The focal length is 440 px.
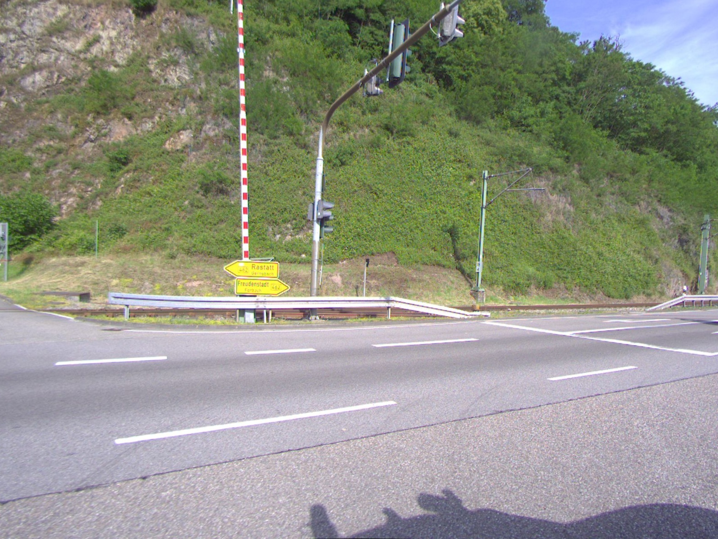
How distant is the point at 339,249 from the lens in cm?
2841

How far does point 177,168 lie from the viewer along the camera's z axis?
1211 inches

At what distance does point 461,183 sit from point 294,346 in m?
30.8

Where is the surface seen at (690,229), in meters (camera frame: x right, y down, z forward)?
(34.43, -3.96, 45.56)

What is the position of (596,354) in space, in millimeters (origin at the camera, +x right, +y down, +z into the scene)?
(4808, 1643, 8877)

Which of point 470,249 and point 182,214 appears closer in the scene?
point 182,214

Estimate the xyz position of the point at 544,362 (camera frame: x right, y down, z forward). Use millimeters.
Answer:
(3301, 1591, 7839)

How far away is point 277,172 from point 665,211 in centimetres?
4086

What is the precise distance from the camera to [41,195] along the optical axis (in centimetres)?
2561

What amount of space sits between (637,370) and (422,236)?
23.8m

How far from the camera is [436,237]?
30.9m

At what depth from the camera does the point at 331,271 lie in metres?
25.3

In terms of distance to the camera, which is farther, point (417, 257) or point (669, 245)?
point (669, 245)

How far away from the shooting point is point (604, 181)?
46.1 m

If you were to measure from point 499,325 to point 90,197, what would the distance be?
29.6 meters

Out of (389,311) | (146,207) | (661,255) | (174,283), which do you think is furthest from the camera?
(661,255)

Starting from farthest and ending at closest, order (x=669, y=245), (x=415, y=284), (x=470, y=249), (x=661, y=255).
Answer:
(x=669, y=245)
(x=661, y=255)
(x=470, y=249)
(x=415, y=284)

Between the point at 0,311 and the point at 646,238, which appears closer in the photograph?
the point at 0,311

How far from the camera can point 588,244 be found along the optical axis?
3695 centimetres

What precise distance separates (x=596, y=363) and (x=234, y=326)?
865cm

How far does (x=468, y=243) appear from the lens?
31367mm

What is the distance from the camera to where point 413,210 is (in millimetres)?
32737

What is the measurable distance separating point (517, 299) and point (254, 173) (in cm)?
1919
